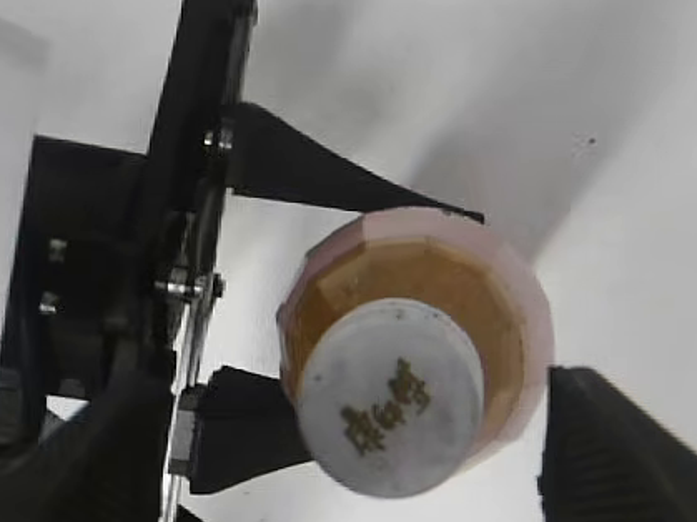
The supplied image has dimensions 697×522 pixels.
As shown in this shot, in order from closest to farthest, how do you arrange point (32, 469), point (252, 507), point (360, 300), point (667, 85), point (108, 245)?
point (32, 469) → point (360, 300) → point (108, 245) → point (667, 85) → point (252, 507)

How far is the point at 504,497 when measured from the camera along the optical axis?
13.78 inches

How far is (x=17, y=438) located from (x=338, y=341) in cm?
12.5

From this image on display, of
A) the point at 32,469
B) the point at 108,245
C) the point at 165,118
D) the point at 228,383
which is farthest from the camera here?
the point at 228,383

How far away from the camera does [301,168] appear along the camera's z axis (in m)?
0.215

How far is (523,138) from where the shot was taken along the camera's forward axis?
1.098ft

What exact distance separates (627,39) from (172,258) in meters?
0.215

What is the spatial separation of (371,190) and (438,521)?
0.637ft

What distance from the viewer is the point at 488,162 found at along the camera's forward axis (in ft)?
1.107

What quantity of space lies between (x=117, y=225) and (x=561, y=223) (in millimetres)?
200

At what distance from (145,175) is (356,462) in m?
0.105

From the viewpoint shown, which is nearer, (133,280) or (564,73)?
(133,280)

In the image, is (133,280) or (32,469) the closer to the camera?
(32,469)

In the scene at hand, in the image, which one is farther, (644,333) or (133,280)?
(644,333)

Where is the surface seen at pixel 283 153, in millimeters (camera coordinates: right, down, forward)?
(-17, -28, 214)

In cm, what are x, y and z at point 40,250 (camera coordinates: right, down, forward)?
(-7.0, -0.2, 18.8)

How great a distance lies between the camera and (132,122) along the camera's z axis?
357 mm

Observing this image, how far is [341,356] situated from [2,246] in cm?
6.2

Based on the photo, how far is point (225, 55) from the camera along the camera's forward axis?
0.224 metres

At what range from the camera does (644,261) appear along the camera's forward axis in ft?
1.090

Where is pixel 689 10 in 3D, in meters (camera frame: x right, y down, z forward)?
(0.134, -0.098, 0.321)

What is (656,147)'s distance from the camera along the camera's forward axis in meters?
0.327

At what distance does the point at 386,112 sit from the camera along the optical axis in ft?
1.120
